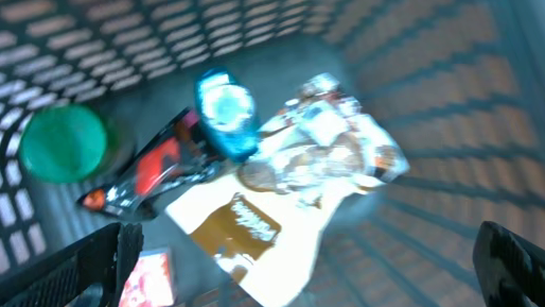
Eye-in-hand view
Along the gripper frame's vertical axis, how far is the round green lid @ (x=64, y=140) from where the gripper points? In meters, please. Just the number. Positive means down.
0.069

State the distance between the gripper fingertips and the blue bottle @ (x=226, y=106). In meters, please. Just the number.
0.191

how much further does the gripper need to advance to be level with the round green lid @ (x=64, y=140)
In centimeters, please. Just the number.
17.7

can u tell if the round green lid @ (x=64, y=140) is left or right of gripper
left

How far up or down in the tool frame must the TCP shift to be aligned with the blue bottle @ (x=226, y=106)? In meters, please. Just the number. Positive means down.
0.038

